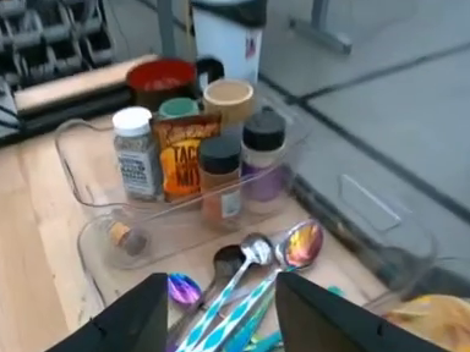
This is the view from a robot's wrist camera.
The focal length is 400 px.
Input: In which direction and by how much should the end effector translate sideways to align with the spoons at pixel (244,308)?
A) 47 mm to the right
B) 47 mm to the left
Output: A
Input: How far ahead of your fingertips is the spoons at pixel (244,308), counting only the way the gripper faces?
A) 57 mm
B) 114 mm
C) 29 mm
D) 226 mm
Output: D
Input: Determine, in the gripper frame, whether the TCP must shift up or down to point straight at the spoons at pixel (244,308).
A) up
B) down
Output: B
